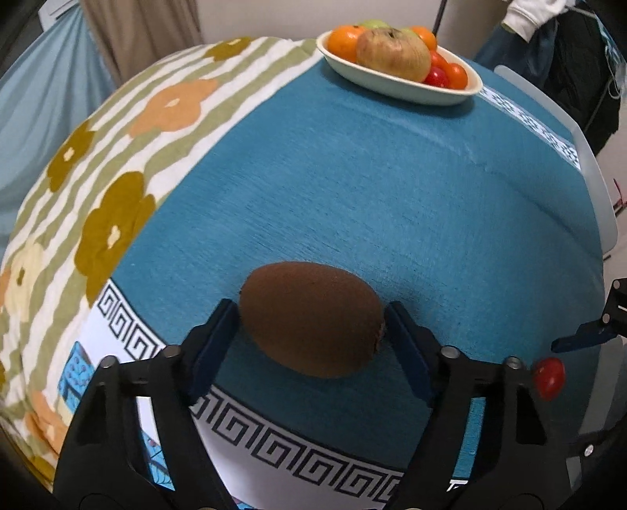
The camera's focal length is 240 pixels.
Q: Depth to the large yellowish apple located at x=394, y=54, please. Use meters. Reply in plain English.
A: The depth of the large yellowish apple located at x=394, y=54 is 0.150 meters.
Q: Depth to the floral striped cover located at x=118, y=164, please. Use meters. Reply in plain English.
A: The depth of the floral striped cover located at x=118, y=164 is 0.423 meters.
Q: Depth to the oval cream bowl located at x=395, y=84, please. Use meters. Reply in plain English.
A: The depth of the oval cream bowl located at x=395, y=84 is 0.169 meters.
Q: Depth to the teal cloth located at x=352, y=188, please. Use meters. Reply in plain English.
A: The depth of the teal cloth located at x=352, y=188 is 0.156 meters.
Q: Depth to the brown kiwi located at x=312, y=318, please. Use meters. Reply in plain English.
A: The depth of the brown kiwi located at x=312, y=318 is 0.089 meters.
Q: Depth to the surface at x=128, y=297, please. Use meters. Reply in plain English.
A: The depth of the surface at x=128, y=297 is 0.125 meters.
